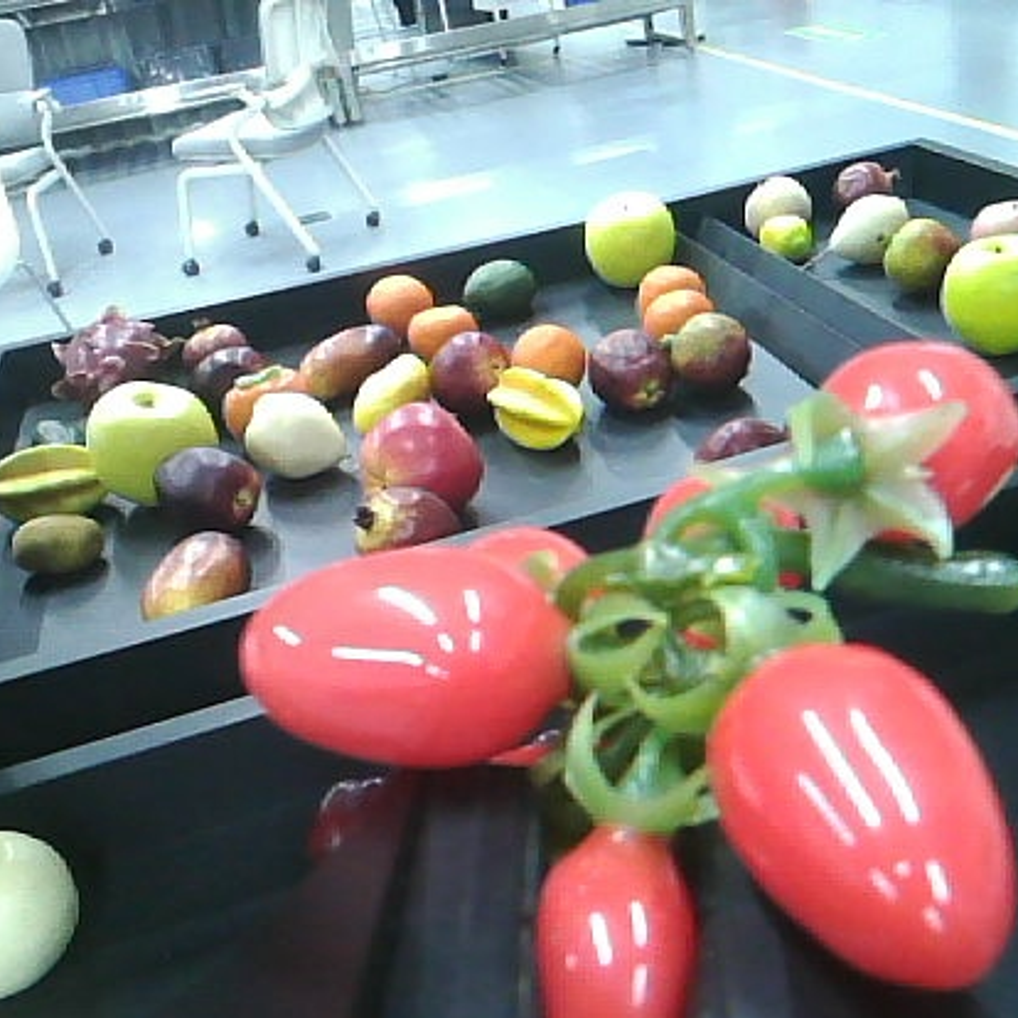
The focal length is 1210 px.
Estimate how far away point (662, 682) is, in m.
0.11
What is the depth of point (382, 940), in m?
0.09
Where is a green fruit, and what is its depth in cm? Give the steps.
Location: (502, 288)
Opposite edges: (465, 280), (531, 299)
Apparent span = √((531 − 465)² + (299 − 280)²) = 69 px
True span ≈ 8.0 cm
Depth = focal length × true span ÷ apparent span = 1210 × 8.0 ÷ 69 = 140.3 cm
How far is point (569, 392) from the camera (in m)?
1.11
